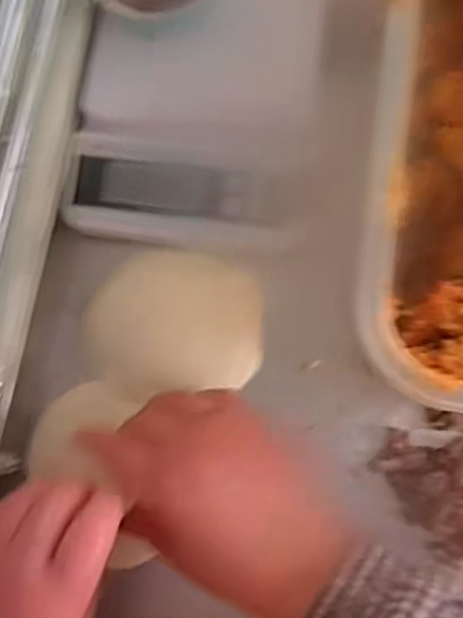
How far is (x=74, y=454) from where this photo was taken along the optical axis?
373 mm

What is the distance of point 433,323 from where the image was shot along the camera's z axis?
34.4cm

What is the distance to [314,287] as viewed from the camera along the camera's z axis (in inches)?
16.74

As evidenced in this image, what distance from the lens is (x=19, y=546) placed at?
31.9 cm

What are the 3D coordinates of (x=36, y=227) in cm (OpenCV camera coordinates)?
(-11.7, -5.1, 40.6)

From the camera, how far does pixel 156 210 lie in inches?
17.05

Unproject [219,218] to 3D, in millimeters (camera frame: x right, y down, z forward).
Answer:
(-7, -60, 430)

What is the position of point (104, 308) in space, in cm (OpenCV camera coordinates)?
(-8.1, -0.2, 43.1)

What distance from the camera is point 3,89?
0.38m

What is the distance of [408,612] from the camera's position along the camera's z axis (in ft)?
0.96

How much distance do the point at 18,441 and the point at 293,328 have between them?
19.0 centimetres

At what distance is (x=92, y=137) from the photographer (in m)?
0.43

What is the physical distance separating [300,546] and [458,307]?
14.0 cm

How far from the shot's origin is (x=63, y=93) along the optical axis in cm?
41.6
